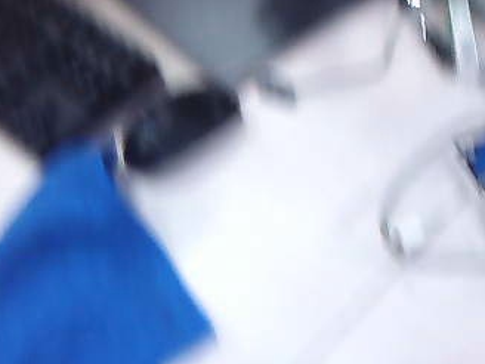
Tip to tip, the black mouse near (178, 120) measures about 0.104 m.
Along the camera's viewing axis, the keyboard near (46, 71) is 0.604 m out.
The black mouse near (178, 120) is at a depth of 0.579 m.
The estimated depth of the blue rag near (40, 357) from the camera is 0.487 m.
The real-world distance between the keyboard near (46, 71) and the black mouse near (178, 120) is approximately 0.133 m.
